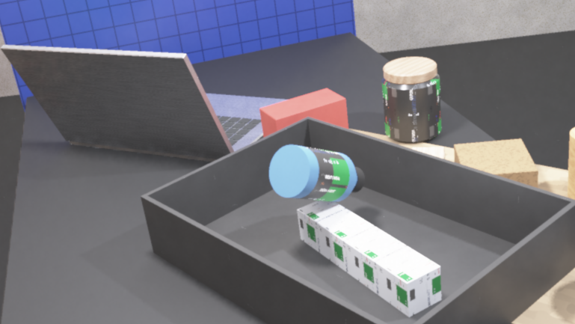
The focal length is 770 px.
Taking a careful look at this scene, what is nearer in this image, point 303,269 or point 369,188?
point 303,269

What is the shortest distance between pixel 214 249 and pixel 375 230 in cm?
16.6

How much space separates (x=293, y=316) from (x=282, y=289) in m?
0.027

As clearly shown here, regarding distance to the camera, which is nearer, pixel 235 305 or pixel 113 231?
pixel 235 305

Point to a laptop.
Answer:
[136, 102]

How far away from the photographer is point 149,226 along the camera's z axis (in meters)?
0.871

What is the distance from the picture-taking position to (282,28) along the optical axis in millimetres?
1524

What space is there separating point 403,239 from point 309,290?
21.2 centimetres

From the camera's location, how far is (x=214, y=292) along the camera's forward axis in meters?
0.806

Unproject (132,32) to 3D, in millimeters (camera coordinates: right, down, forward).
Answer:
(-293, -245, 1449)

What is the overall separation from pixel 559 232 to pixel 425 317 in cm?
19.5

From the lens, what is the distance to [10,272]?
89.0 centimetres

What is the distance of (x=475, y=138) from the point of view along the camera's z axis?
1058mm

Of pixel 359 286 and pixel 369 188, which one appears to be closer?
pixel 359 286

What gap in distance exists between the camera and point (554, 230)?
0.718 m

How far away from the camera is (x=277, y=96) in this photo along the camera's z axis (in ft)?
4.241

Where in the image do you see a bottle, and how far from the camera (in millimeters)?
(314, 174), 786 millimeters

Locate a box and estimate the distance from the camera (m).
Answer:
(371,256), 0.754 m

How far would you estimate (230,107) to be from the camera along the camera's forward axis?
124.0 cm

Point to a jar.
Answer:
(411,99)

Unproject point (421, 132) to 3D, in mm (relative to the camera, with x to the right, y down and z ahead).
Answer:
(183, -41, 1051)
